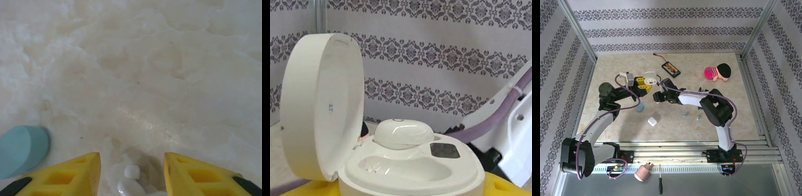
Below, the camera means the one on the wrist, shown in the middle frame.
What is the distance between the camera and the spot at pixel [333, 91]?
It's roughly 86 mm from the lens.

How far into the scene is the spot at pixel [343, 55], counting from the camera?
Roughly 89 mm from the viewpoint.

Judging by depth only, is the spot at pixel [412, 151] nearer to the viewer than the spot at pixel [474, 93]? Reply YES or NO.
YES

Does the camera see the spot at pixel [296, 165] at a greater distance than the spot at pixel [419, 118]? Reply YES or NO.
NO

